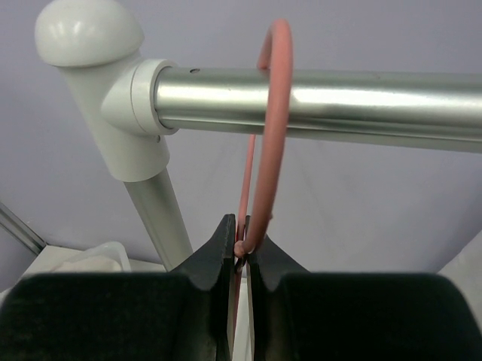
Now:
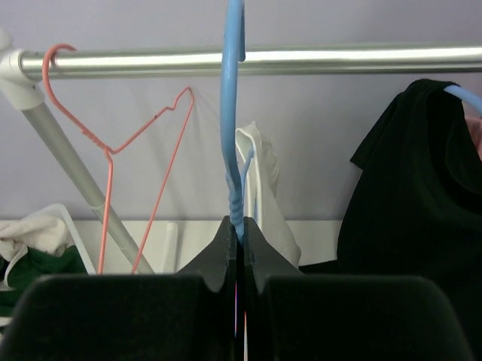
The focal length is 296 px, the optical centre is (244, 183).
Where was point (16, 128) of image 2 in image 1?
[86, 157]
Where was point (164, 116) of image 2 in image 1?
hidden
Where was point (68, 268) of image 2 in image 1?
hidden
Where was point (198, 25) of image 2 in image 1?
[367, 43]
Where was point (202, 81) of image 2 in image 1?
hidden
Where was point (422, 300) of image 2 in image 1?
on the gripper
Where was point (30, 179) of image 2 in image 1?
[90, 211]
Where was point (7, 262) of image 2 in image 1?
hidden
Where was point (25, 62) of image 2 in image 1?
[161, 93]
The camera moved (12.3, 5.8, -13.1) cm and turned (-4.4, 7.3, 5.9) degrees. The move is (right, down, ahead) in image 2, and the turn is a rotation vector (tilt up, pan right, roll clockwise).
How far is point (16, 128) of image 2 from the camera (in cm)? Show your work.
In image 1: (86, 157)
Lens distortion: small
Corrected for the turn = (86, 157) rotated by (4.4, -7.3, -5.9) degrees = (29, 151)
Disparity in y = 151 − 128 = 23 px
Pixels from centre = 151 − 183 = -32 px
Depth = (focal length × move down − pixels from centre × move ahead) ÷ disparity = (296 × 5.8 − (-32) × (-13.1)) ÷ 23 = (1716.8 − 419.2) ÷ 23 = 1297.6 ÷ 23 = 56.4 cm
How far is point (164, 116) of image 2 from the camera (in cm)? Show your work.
In image 1: hidden, so can't triangulate
Depth by eye ≈ 51.4 cm
